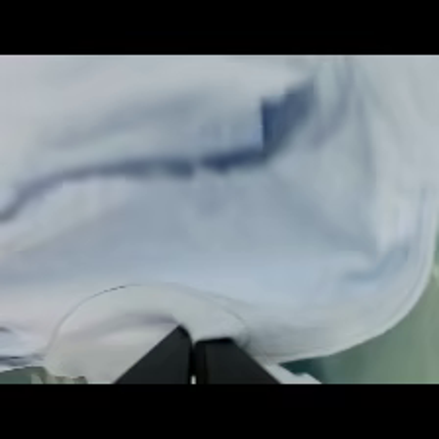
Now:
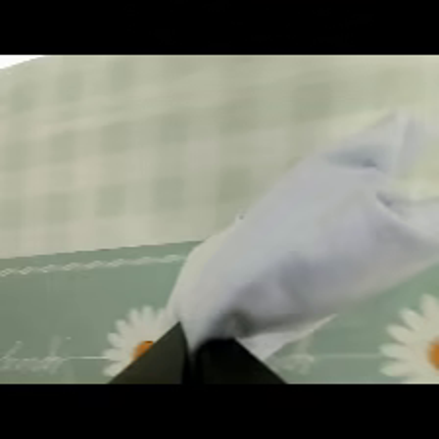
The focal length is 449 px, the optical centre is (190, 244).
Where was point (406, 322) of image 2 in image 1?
out of view
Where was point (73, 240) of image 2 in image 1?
out of view
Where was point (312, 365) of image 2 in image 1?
out of view
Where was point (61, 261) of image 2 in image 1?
out of view
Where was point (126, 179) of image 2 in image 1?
out of view
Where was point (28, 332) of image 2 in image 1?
out of view
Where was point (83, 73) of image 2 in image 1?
out of view
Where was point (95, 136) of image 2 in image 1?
out of view
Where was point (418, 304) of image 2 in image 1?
out of view
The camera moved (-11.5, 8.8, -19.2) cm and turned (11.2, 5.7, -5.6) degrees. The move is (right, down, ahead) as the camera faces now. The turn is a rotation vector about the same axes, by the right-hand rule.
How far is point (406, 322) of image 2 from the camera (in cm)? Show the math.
Match in image 1: out of view, so can't triangulate
Depth by eye ~ 42.2 cm
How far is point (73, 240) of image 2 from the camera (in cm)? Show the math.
Match in image 1: out of view, so can't triangulate
Depth by eye ~ 57.1 cm
